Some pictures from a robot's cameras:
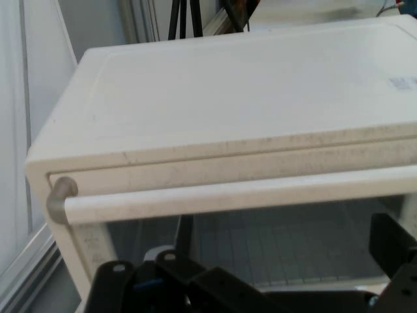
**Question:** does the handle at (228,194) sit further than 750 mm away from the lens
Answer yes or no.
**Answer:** no

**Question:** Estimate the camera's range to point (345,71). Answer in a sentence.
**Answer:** Point (345,71) has a depth from the camera of 473 mm.

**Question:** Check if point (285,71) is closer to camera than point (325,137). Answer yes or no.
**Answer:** no

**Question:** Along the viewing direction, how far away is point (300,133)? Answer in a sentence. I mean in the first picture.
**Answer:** The range from the camera to point (300,133) is 372 mm.

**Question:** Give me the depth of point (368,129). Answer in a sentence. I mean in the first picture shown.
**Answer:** As far as I can tell, point (368,129) is 371 mm from the camera.

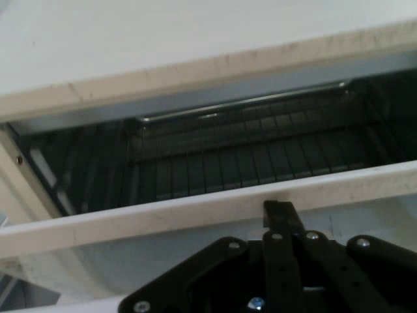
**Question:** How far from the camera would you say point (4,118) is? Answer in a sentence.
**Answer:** The camera is separated from point (4,118) by 250 mm.

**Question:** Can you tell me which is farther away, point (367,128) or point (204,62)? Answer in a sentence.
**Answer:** Given point (367,128) and point (204,62), the farther one from the lens is point (367,128).

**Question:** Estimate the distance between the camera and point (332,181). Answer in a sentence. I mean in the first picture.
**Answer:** The distance between the lens and point (332,181) is 341 mm.

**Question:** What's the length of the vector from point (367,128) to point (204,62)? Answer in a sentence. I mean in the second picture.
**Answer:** Measured point to point, point (367,128) and point (204,62) are 363 mm apart.

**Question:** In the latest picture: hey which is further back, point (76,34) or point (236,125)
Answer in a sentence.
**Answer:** Out of point (76,34) and point (236,125), the one further from the camera is point (236,125).

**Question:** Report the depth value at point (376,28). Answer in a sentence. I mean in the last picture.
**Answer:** Point (376,28) appears at a camera distance of 228 mm.

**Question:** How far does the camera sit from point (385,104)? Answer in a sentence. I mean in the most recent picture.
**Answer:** Relative to the camera, point (385,104) sits at a depth of 498 mm.

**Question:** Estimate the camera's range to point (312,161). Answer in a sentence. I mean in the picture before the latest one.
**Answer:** Relative to the camera, point (312,161) sits at a depth of 385 mm.

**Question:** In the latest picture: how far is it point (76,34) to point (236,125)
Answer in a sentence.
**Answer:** The distance separating point (76,34) and point (236,125) is roughly 329 mm.

